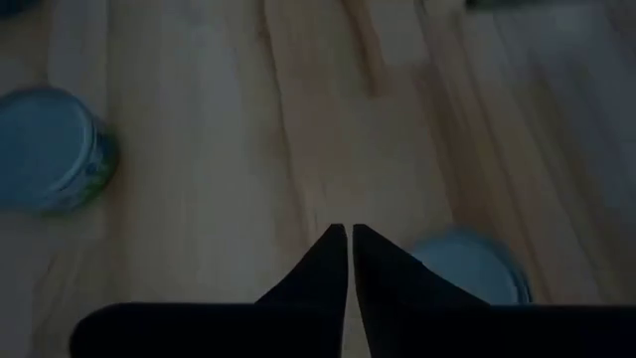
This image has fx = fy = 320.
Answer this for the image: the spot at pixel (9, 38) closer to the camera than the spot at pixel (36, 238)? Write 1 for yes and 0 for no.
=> 0
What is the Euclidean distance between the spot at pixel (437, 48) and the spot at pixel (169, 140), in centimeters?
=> approximately 23.5 centimeters
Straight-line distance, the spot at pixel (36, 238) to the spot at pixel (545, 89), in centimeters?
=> approximately 40.8 centimeters
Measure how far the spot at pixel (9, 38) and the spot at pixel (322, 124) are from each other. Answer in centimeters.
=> approximately 27.0 centimeters
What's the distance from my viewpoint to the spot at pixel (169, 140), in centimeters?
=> approximately 24.5 centimeters
